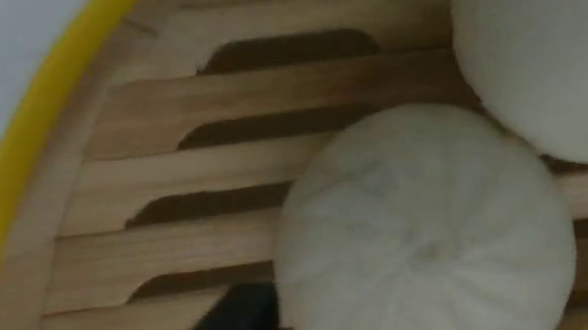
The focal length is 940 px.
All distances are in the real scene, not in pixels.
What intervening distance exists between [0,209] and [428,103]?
7.7 cm

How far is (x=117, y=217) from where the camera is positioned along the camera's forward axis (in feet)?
0.62

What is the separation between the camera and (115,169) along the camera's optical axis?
189 mm

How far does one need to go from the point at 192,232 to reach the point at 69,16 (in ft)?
0.20

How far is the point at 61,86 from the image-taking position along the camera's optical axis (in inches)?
6.16

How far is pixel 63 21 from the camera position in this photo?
21.6 cm

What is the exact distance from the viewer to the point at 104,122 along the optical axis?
7.46 inches

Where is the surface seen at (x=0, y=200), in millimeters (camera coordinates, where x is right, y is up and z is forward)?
(-46, -5, 158)

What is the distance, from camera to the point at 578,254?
185 millimetres

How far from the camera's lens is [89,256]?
189 mm

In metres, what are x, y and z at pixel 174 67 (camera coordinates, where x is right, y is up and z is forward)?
(-0.023, 0.019, 0.189)

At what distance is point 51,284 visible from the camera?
19.0cm

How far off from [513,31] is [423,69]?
0.115 ft

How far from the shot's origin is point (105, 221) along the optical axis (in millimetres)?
189

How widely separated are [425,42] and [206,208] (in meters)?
0.06

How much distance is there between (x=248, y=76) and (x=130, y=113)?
0.079 ft

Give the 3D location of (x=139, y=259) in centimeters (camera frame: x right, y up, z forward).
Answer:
(-2.9, -1.8, 18.8)
